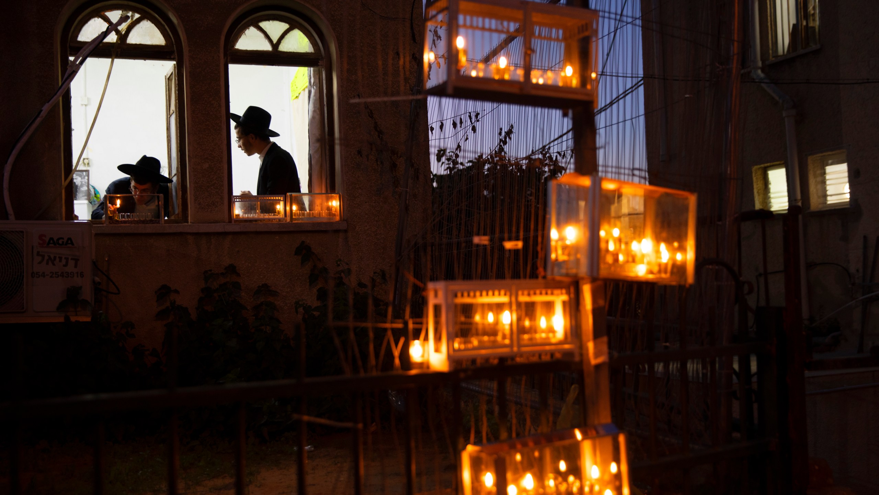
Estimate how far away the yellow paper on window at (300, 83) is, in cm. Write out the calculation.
Edges: (298, 67), (298, 98)
True size ≈ 31.5 cm
Apparent size = 98 - 67 = 31 px
Focal length ≈ 680 px
Distance = focal length * true size / apparent size = 680 * 31.5 / 31 = 691.0 cm
